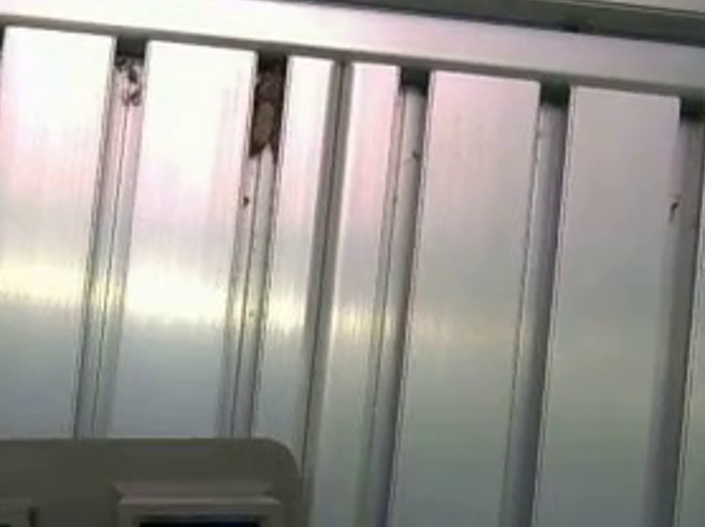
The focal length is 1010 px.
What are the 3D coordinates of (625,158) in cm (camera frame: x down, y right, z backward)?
(-2.9, 7.5, -30.9)

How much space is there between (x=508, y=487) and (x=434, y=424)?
0.027m

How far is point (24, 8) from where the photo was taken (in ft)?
0.930

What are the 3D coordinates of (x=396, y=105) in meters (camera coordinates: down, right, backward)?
(-0.044, 0.012, -0.303)

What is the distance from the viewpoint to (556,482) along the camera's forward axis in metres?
0.290

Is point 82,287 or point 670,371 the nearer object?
point 82,287

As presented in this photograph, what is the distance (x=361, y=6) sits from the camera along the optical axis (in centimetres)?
30.9

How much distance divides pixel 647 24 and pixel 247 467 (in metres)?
0.172

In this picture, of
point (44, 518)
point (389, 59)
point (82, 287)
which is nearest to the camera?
point (44, 518)

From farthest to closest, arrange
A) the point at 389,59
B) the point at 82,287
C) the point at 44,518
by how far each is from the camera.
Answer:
the point at 389,59 → the point at 82,287 → the point at 44,518

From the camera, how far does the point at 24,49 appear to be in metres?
0.282

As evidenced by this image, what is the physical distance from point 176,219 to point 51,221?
0.114ft

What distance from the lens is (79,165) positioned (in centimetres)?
28.0

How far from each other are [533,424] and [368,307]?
0.186 ft

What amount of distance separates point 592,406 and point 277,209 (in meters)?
0.104

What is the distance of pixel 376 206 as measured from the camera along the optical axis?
29.4 centimetres

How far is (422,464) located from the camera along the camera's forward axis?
0.283m

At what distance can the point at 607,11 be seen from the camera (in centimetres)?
31.4

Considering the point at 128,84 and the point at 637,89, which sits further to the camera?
the point at 637,89

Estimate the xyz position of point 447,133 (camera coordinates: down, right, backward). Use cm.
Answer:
(-3.6, 2.6, -30.1)

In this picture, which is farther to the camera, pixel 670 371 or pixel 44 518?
pixel 670 371

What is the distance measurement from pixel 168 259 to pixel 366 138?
0.066 m

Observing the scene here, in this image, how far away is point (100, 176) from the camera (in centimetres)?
28.1
